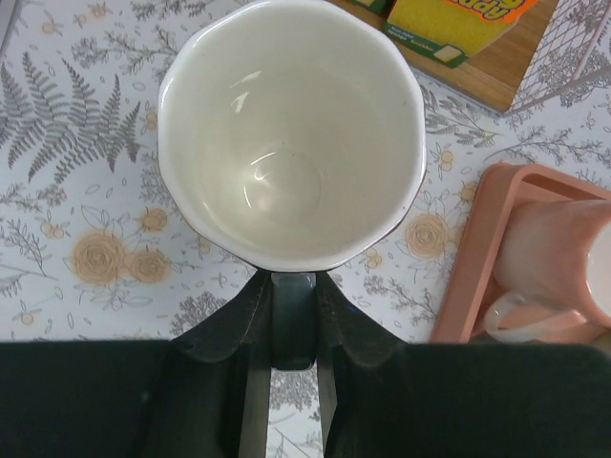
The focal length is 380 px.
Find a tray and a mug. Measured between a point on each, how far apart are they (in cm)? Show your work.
Tray: at (508, 186), depth ≈ 29.5 cm
Mug: at (552, 264), depth ≈ 24.7 cm
Difference in the image plane ≈ 5.8 cm
Depth difference = 29.5 − 24.7 = 4.8 cm
Straight-line distance = √(difference in the image plane² + depth difference²) = √(5.8² + 4.8²) = 7.5 cm
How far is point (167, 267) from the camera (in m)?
0.313
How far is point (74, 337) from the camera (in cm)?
31.0
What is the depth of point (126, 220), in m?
0.308
